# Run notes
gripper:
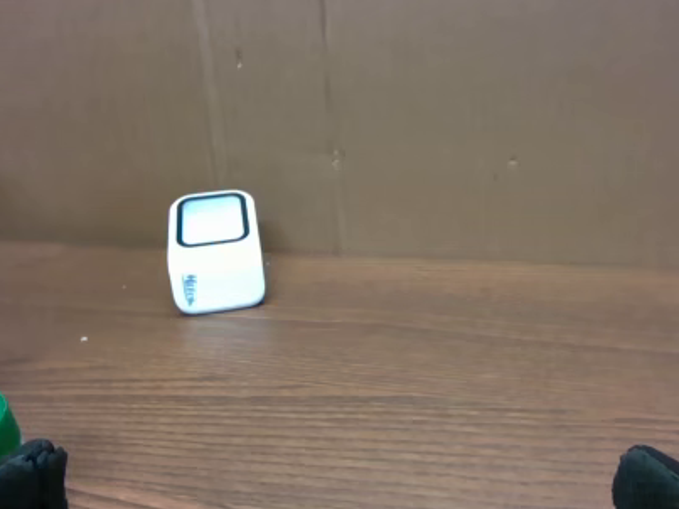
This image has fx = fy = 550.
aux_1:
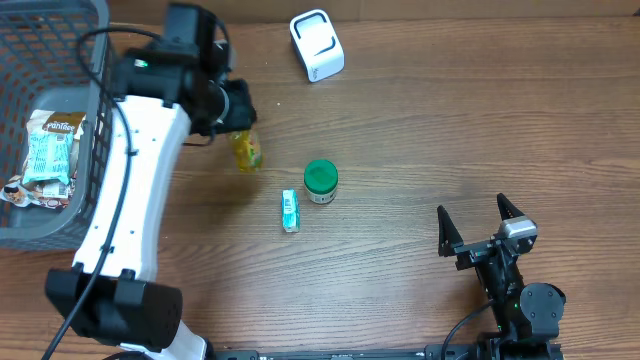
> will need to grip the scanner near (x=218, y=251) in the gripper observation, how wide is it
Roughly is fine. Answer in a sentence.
It's about 90 millimetres across.
